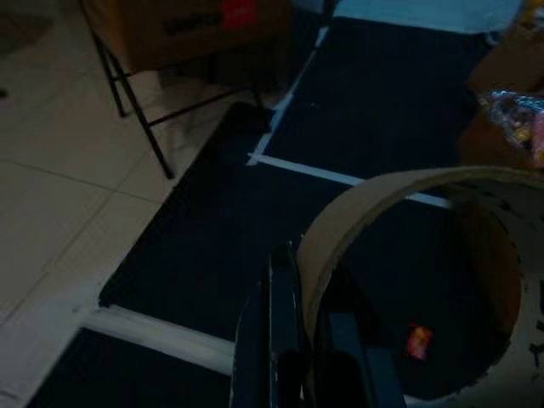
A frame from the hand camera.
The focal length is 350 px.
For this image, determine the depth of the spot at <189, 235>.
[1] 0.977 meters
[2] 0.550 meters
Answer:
[1] 0.977 meters
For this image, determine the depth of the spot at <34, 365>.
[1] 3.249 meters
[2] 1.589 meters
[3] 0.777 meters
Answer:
[3] 0.777 meters
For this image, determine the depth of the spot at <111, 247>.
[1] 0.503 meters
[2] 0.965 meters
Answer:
[2] 0.965 meters
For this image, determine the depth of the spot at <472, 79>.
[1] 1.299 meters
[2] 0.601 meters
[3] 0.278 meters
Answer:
[1] 1.299 meters
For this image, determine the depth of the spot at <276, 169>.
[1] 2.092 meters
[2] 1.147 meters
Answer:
[2] 1.147 meters
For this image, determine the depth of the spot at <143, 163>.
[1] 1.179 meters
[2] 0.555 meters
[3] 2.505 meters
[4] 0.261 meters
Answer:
[1] 1.179 meters
